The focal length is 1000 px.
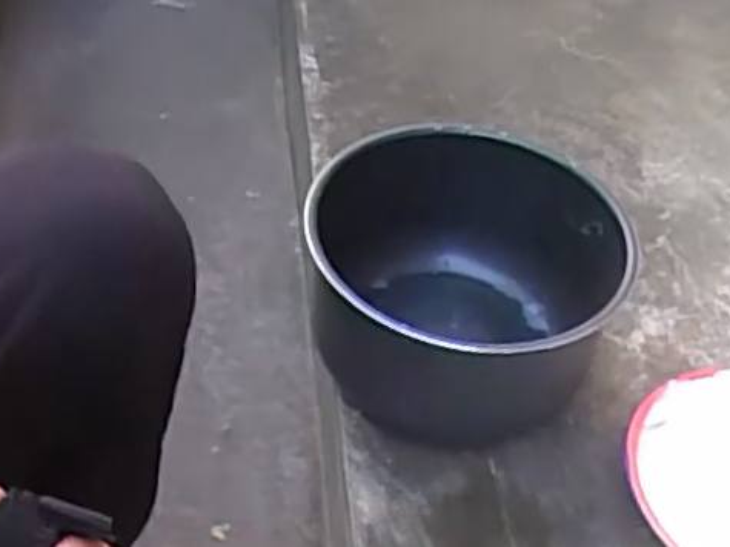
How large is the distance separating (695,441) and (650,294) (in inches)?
9.10

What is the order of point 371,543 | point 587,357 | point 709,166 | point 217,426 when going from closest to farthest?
point 371,543
point 587,357
point 217,426
point 709,166

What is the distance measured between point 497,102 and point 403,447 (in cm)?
47.4

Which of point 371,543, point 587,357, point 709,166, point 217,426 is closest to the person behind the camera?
point 371,543

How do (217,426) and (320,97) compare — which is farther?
(320,97)

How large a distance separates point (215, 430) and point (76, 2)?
69.6 centimetres

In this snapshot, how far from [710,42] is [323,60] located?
0.480 meters

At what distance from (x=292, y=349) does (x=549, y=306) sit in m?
0.262

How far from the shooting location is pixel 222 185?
3.750 ft

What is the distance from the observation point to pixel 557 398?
29.76 inches

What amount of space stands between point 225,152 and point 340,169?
1.543 feet

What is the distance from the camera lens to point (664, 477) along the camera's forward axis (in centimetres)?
67.3

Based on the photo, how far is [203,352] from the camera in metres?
0.969

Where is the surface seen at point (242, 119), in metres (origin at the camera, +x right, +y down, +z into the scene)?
(-0.155, -0.195, 1.265)

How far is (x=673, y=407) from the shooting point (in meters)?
0.694

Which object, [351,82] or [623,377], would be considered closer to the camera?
[623,377]

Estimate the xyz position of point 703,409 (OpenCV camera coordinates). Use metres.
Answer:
(0.231, 0.093, 0.686)

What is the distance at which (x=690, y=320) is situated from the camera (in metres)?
0.876

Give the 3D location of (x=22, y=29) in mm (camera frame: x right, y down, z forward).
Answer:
(-460, -327, 1348)

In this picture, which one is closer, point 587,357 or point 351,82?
point 587,357

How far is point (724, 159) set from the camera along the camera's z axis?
1.055 meters

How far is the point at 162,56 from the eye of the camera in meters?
1.350

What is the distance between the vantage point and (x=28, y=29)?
1350mm
